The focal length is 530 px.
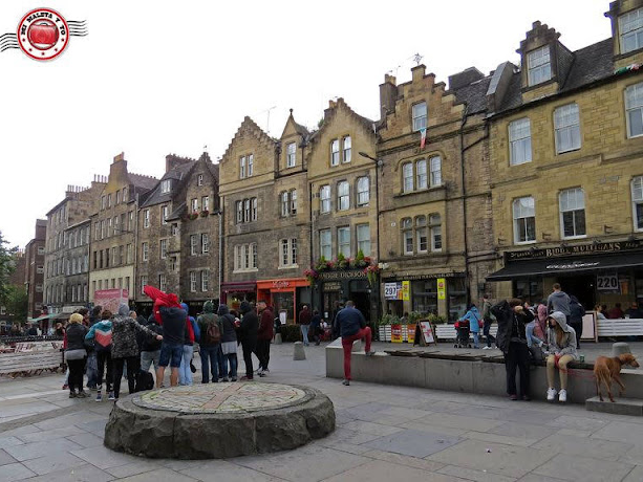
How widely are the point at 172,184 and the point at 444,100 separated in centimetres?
2683

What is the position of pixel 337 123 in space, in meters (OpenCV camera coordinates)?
(0.94, -7.00, 31.56)

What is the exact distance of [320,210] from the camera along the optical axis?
3213 centimetres

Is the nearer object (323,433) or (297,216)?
(323,433)

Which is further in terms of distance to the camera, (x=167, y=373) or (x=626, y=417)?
(x=167, y=373)

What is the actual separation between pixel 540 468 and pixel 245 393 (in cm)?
413

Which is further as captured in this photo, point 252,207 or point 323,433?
point 252,207

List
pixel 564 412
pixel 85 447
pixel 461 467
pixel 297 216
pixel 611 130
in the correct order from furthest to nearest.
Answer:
pixel 297 216 > pixel 611 130 > pixel 564 412 > pixel 85 447 > pixel 461 467

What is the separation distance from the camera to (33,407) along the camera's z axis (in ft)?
32.6

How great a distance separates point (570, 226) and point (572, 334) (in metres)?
14.3

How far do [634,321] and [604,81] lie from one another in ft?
32.0

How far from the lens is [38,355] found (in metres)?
15.2

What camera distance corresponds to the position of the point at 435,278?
26.0 meters

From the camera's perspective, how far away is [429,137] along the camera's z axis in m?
26.8

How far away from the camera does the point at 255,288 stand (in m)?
35.0

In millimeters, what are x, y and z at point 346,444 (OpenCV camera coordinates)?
(314, 2542, 6628)

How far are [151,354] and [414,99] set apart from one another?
70.2ft

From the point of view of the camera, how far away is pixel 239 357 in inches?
750

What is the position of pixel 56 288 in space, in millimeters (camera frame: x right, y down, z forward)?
(-31642, 5686, 63597)

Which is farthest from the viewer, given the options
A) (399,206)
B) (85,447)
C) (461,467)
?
(399,206)

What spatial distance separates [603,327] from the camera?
58.6 ft

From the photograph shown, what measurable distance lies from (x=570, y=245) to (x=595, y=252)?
1037 mm

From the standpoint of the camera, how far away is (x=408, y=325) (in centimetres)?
2304
